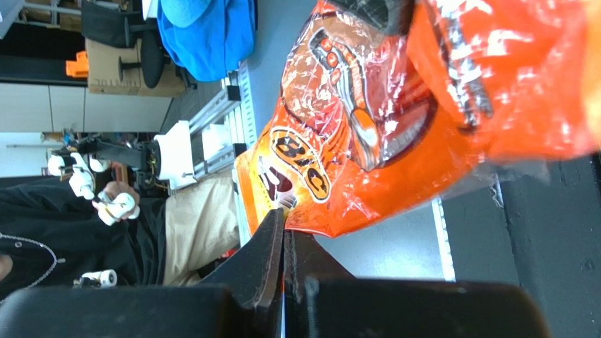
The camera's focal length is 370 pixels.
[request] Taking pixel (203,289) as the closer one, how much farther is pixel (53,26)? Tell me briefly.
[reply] About 369.9 cm further away.
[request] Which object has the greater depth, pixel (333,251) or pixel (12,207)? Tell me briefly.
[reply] Looks like pixel (12,207).
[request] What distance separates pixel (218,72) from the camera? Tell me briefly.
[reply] Estimated at 68.9 cm.
